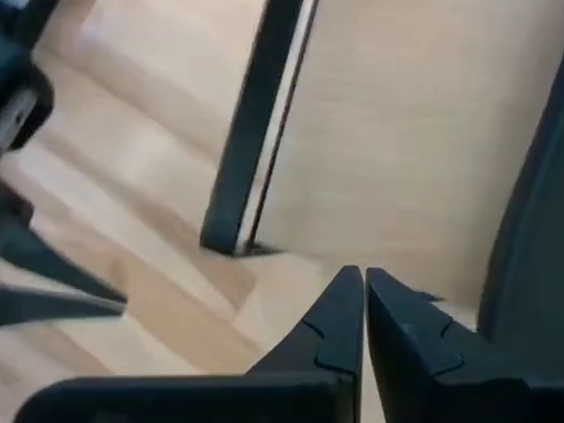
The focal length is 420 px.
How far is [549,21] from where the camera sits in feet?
0.858

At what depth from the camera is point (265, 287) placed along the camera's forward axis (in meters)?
0.313

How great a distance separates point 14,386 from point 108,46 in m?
0.297

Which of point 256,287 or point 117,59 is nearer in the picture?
point 256,287

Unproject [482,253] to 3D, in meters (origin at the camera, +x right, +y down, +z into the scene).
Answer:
(0.128, 0.027, 0.255)

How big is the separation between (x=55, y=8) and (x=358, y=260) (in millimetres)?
352

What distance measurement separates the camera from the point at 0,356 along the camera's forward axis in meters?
0.385

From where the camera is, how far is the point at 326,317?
7.6cm

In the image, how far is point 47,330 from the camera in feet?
1.228

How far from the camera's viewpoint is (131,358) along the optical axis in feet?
1.126

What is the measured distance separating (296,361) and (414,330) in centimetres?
2.1

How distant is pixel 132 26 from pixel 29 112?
18.3 cm

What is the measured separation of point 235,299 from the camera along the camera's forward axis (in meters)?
0.320

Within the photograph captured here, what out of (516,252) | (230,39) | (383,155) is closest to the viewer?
(516,252)

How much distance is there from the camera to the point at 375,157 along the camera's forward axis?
0.287 metres

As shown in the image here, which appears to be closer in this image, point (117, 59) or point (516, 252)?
point (516, 252)

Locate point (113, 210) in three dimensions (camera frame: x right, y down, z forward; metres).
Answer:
(-0.136, -0.001, 0.363)

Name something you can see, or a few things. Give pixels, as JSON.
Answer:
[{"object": "black shelf leg", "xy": [249, 123]}]
